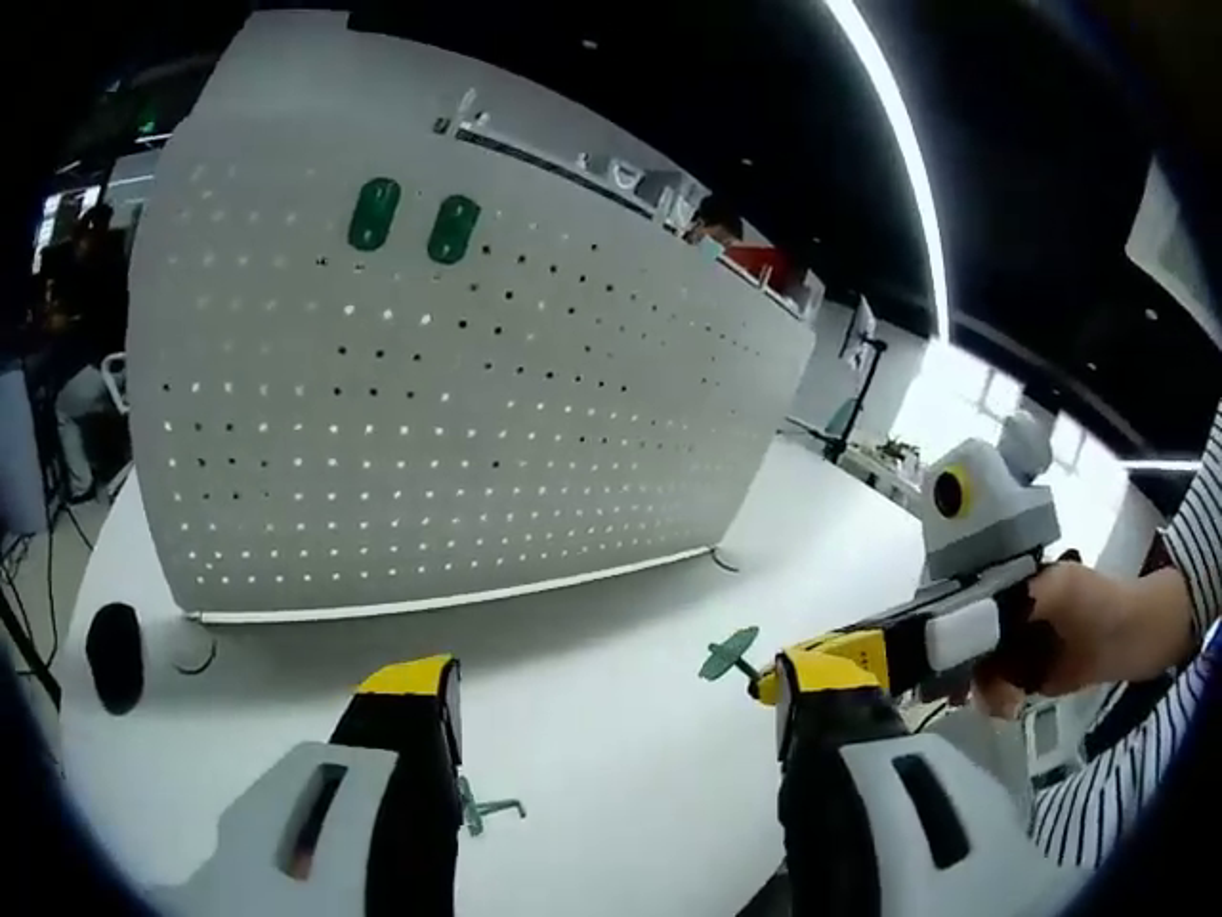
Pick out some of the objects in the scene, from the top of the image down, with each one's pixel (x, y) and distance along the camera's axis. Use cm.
1. white pegboard: [375, 360]; 21.5 cm
2. black oval object: [948, 490]; 15.1 cm

